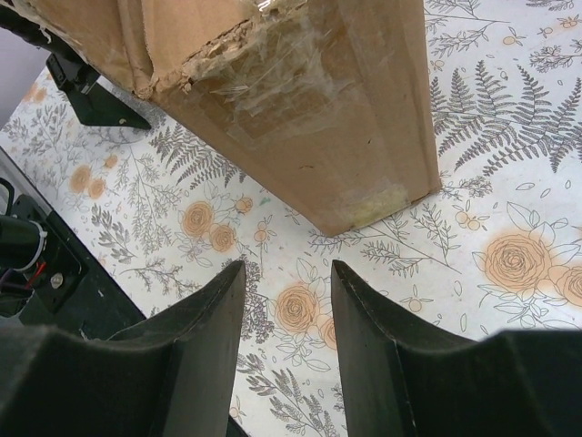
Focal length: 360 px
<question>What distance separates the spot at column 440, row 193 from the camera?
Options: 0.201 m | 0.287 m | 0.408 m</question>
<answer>0.287 m</answer>
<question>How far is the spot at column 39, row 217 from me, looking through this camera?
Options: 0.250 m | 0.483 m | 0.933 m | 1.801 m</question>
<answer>0.483 m</answer>
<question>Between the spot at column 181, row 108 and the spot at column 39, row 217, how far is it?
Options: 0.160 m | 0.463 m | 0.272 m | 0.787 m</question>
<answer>0.463 m</answer>
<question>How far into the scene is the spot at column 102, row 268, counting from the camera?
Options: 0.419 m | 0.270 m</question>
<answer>0.419 m</answer>
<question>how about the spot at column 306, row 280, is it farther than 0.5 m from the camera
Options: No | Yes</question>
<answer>No</answer>
